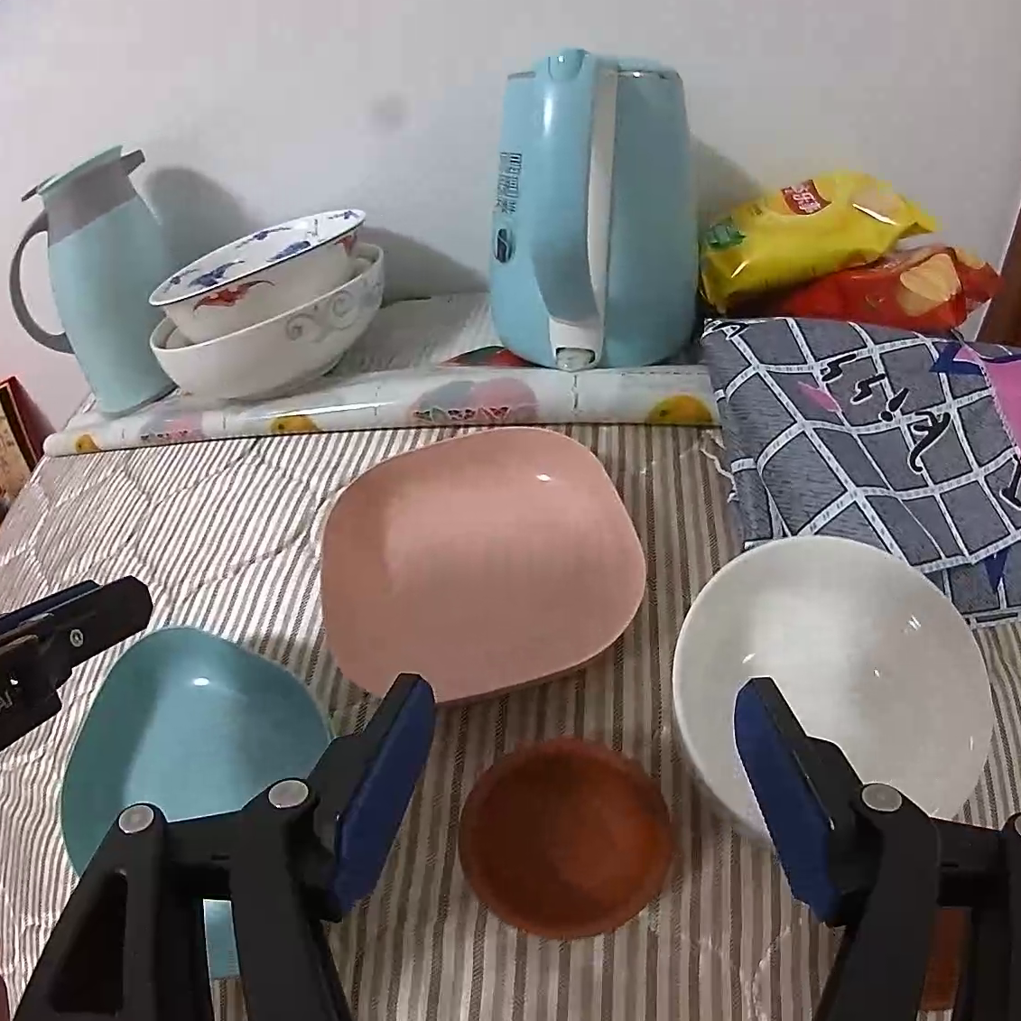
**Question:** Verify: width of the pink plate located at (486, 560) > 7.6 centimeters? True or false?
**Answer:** true

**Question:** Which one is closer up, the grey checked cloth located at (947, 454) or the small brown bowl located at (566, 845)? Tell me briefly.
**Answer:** Looks like the small brown bowl.

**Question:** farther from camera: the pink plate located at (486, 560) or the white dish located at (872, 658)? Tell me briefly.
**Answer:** The pink plate, it's more distant.

